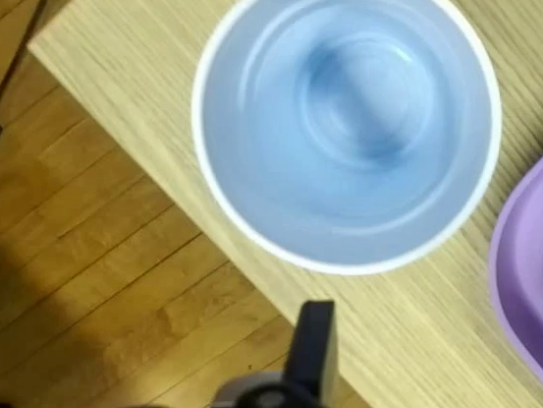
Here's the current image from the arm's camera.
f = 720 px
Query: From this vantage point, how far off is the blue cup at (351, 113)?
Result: 32.9 centimeters
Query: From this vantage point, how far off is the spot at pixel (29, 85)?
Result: 113.3 centimeters
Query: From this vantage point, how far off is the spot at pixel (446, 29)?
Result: 21.9 centimeters
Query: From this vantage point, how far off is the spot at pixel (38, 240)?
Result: 118.8 centimeters
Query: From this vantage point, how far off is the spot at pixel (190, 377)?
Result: 119.7 centimeters
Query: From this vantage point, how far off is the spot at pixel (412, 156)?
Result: 30.9 centimeters
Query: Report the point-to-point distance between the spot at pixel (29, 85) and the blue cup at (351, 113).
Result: 89.9 centimeters
